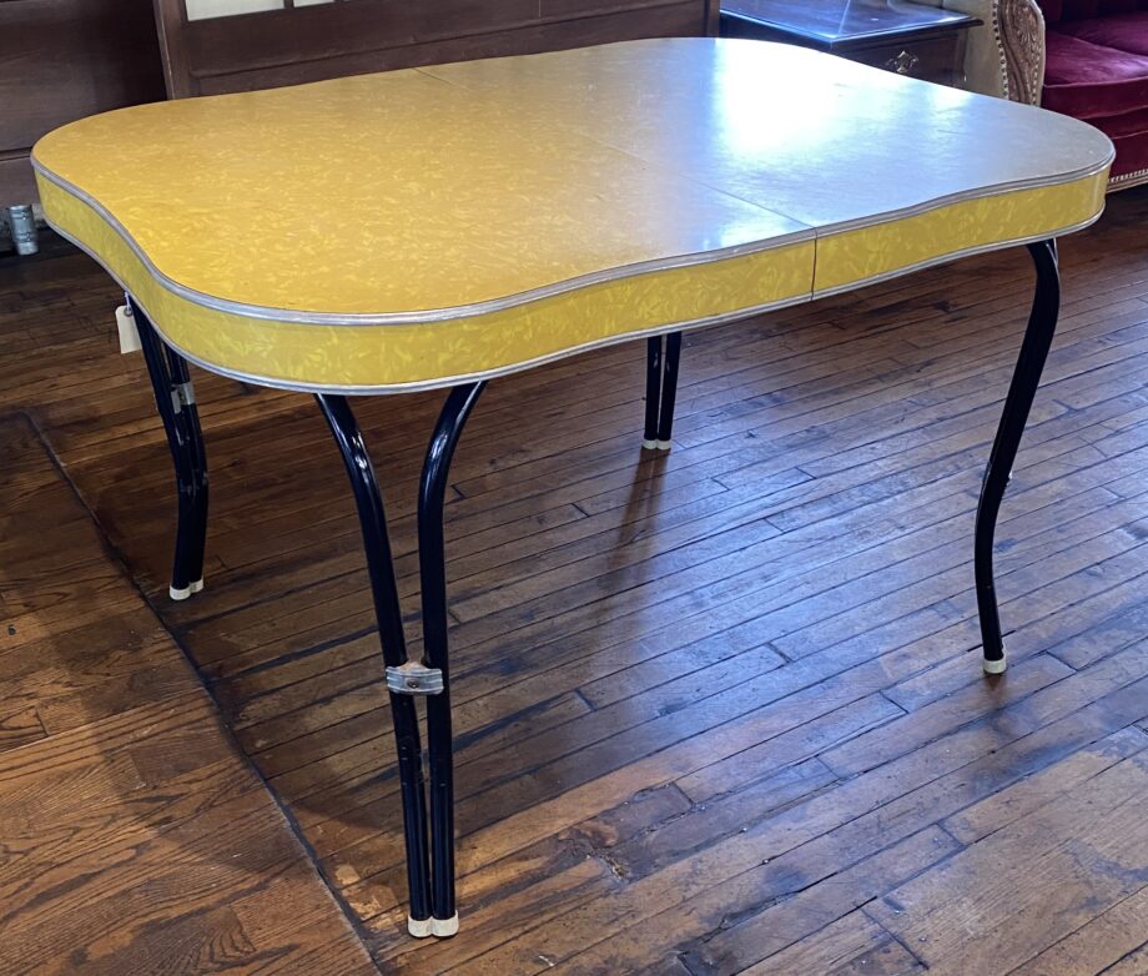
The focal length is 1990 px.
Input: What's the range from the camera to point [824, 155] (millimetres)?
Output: 2579mm from the camera.
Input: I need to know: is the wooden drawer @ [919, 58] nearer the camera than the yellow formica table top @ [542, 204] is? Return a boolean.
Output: false
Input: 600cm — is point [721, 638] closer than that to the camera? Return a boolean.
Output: true
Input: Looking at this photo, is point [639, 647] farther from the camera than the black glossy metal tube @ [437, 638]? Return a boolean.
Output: true
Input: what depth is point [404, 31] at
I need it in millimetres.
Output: That's 4050mm.
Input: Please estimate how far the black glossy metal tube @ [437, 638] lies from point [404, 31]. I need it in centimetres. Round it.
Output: My estimate is 205cm.
